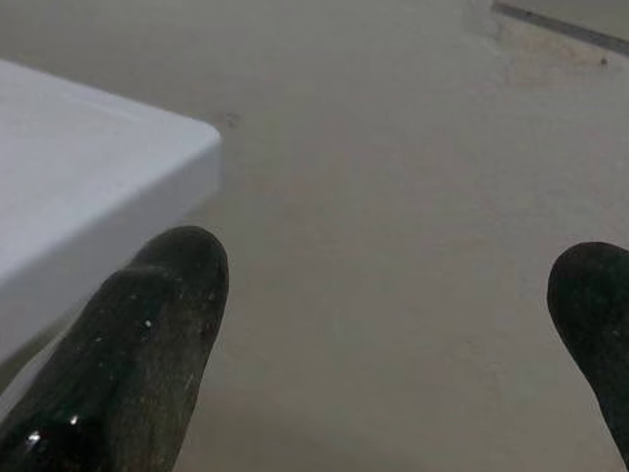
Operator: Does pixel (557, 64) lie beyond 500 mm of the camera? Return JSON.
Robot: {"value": false}
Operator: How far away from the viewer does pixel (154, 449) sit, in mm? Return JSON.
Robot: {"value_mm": 72}
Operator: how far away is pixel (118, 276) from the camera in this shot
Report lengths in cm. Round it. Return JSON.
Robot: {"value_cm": 8}
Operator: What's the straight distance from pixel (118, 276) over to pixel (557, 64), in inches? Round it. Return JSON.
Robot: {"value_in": 15}
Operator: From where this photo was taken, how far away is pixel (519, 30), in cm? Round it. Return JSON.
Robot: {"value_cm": 38}
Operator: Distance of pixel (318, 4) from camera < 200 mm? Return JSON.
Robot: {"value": false}
